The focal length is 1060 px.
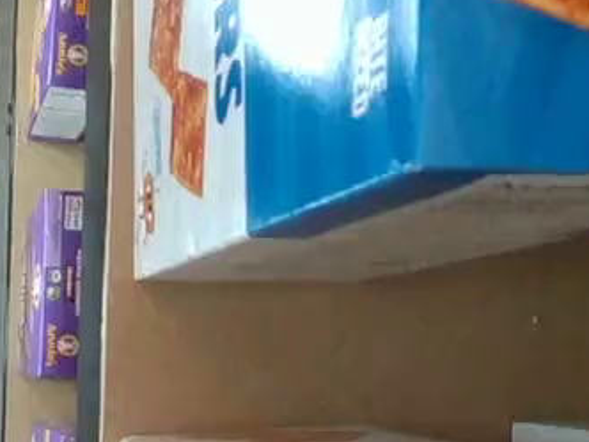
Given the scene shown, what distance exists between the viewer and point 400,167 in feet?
0.44

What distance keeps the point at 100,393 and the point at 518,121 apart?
0.26 metres

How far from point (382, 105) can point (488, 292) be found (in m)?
0.23

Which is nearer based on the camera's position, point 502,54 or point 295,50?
point 502,54

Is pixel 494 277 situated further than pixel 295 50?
Yes

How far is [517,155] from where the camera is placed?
0.13 m

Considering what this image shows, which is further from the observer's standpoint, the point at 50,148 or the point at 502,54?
the point at 50,148

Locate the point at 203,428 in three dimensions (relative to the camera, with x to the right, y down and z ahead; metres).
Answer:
(-0.029, 0.065, 0.332)

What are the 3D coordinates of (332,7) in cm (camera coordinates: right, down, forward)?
(0.6, -3.2, 16.6)

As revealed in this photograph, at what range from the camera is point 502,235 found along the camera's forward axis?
214 millimetres

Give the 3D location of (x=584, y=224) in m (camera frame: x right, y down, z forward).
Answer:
(0.052, 0.001, 0.197)

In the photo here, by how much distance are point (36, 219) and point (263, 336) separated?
0.54 metres

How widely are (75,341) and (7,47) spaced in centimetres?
40.7

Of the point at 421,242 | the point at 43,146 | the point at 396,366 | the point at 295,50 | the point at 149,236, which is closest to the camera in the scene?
the point at 295,50

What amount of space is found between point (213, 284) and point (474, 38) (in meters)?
0.21

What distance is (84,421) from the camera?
372mm

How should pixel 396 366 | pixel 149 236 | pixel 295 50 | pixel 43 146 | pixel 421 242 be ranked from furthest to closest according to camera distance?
pixel 43 146 > pixel 396 366 > pixel 149 236 > pixel 421 242 > pixel 295 50

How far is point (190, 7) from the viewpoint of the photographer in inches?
10.05

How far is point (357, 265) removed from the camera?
11.10 inches

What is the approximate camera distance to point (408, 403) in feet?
1.16

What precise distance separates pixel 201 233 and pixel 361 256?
4.0 centimetres

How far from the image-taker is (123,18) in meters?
0.34

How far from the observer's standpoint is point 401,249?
23.8cm
